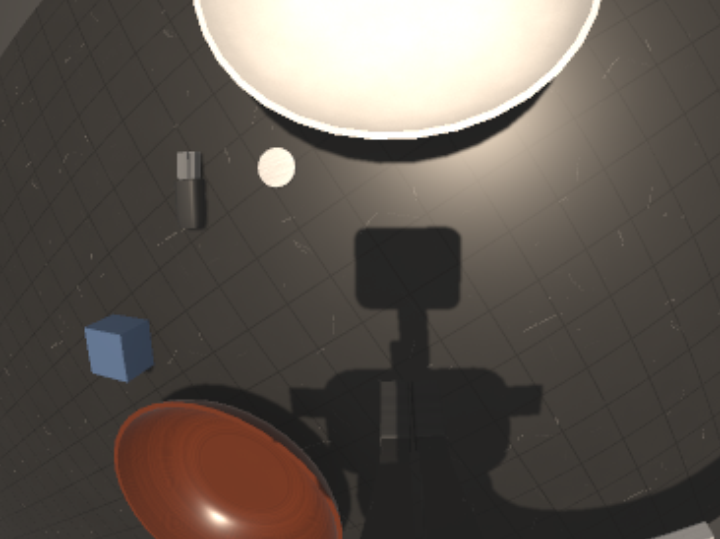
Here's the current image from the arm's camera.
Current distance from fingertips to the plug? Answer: 15.6 cm
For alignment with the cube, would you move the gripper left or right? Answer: left
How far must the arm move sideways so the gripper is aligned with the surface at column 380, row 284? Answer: 1.0 cm left
